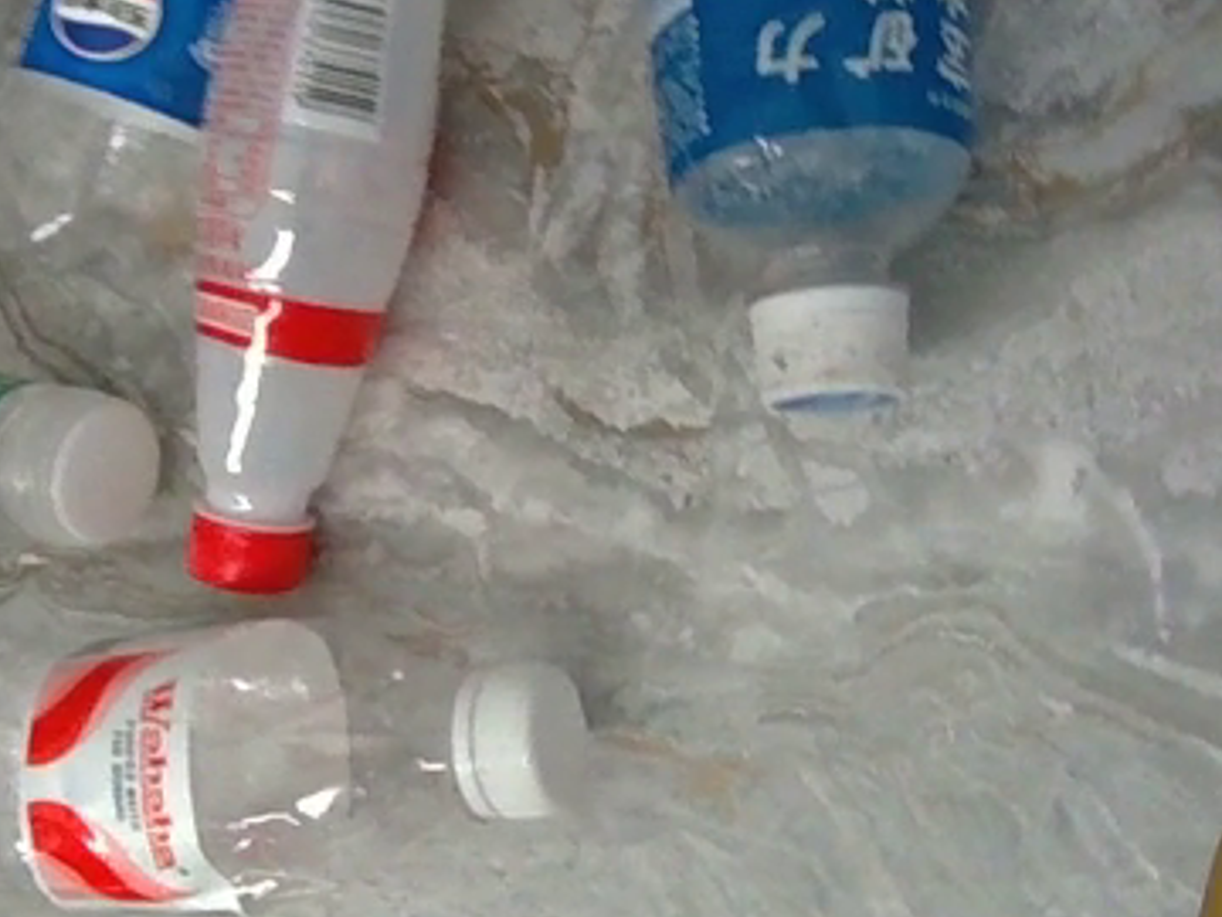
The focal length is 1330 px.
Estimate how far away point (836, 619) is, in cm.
28.9
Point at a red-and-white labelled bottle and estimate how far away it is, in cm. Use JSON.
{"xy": [181, 769], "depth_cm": 27.8}
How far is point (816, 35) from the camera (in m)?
0.24
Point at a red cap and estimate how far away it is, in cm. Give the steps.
Pixel: (252, 558)
Opposite edges: (191, 548), (309, 563)
Span in pixels = √((309 - 191)² + (563 - 548)²) = 119 px
True span ≈ 2.9 cm
Distance = focal length × true span / span in pixels = 1330 × 2.9 / 119 = 32.4 cm
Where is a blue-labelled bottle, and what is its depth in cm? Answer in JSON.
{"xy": [809, 1], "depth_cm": 24.5}
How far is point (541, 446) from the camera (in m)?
0.32
